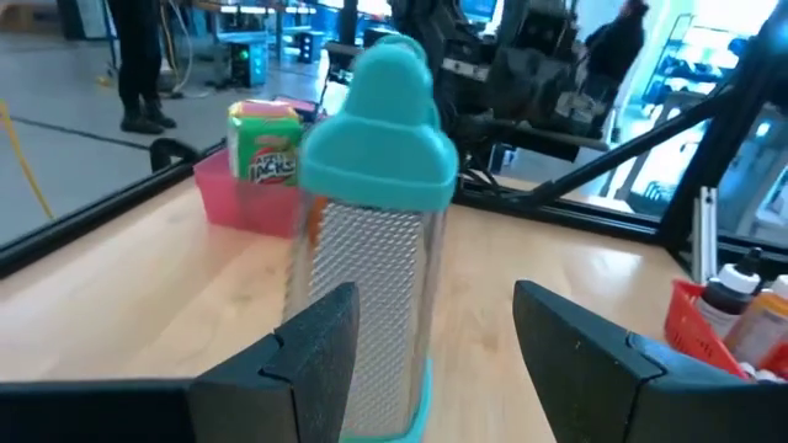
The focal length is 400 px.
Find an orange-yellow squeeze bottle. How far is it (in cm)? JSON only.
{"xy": [759, 331], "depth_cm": 37.0}
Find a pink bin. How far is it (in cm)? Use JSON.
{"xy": [248, 207], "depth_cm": 45.9}
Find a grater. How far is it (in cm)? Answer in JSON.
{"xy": [378, 161], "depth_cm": 18.0}
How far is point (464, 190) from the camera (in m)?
0.64
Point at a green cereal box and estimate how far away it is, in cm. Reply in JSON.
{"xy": [266, 129], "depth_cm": 44.1}
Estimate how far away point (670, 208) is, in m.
0.59
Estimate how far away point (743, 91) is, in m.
0.50
